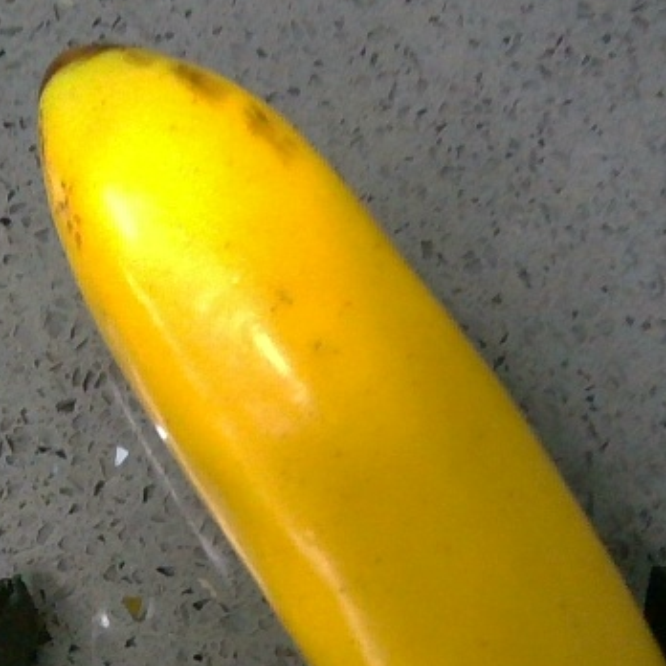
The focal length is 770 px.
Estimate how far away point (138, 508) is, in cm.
11.0
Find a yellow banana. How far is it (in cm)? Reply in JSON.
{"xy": [416, 540], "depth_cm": 7.5}
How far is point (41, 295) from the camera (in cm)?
11.4
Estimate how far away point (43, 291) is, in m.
0.114
